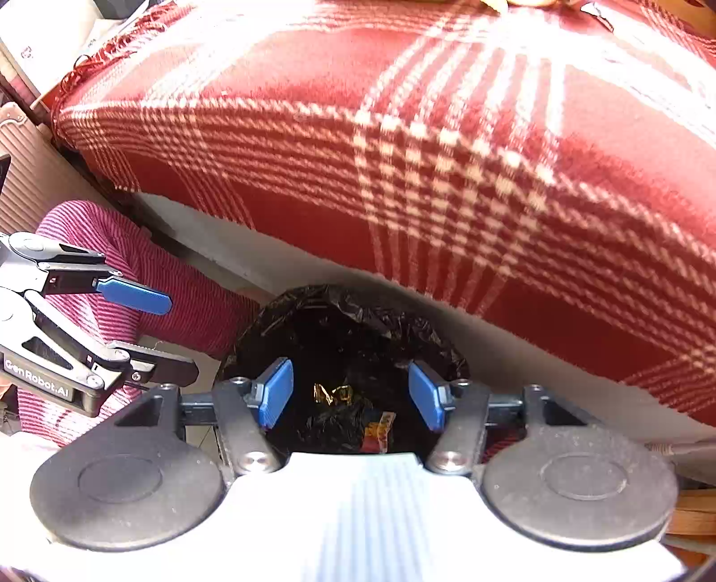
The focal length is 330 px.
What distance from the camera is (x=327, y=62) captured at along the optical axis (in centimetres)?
15.2

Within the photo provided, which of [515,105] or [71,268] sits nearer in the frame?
[515,105]

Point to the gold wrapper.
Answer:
(334, 394)

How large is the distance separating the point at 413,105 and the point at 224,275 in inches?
30.99

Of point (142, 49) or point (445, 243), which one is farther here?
point (142, 49)

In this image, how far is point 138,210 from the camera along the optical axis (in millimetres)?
775

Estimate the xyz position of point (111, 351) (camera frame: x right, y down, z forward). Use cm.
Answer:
(-11.7, 3.2, 12.7)

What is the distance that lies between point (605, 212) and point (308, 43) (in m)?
0.193

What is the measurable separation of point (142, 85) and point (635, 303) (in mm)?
387

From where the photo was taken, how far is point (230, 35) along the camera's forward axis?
0.722ft

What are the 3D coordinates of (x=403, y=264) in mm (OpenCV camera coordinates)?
(31, -14, 213)

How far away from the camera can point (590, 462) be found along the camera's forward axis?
0.144 ft

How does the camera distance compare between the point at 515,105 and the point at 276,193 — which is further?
the point at 276,193

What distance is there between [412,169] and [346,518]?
0.424 feet

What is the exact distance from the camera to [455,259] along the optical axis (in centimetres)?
17.6

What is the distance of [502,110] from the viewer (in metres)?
0.112

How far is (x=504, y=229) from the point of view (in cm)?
13.3

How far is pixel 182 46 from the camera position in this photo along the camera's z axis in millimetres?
241
